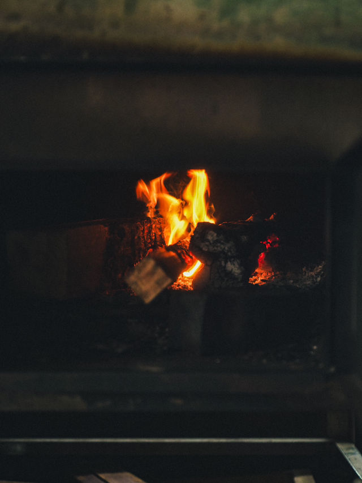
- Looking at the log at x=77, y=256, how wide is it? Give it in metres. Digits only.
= 0.114
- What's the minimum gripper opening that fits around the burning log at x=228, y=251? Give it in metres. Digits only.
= 0.112
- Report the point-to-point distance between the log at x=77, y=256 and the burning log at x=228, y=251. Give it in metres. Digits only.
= 0.237
